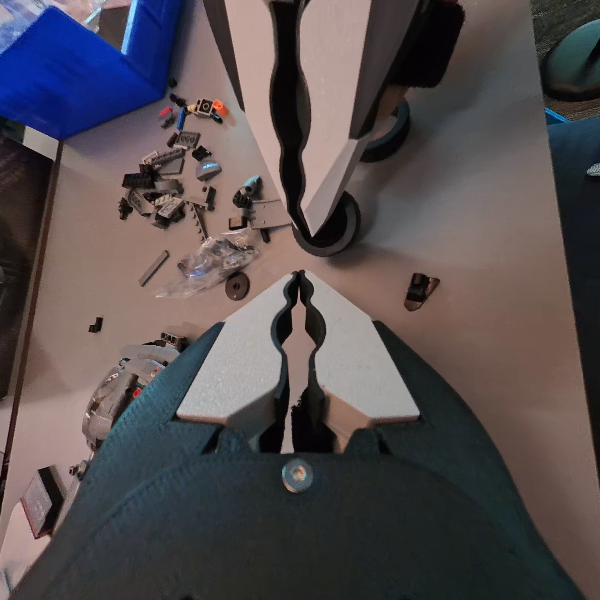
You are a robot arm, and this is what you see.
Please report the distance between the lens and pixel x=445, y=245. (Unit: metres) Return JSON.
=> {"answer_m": 0.151}
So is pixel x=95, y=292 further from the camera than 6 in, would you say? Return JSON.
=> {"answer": true}
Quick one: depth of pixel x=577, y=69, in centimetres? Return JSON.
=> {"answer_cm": 74.6}
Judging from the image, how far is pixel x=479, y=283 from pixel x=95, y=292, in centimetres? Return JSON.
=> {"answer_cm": 39.0}
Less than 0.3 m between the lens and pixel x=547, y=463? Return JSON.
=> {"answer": true}
